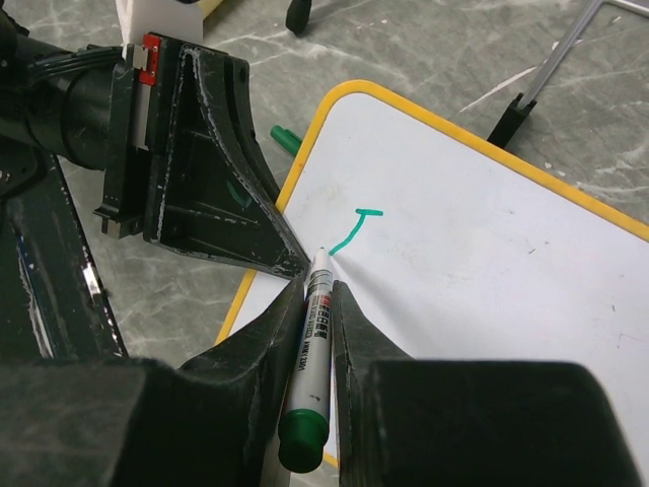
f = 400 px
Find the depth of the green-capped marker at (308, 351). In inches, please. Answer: 4 in
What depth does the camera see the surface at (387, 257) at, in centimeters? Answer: 19 cm
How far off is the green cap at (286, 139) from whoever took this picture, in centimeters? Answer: 32 cm
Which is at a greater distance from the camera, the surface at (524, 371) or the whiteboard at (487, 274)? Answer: the whiteboard at (487, 274)
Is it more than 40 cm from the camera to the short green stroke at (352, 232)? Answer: nope
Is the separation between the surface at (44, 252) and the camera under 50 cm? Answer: yep
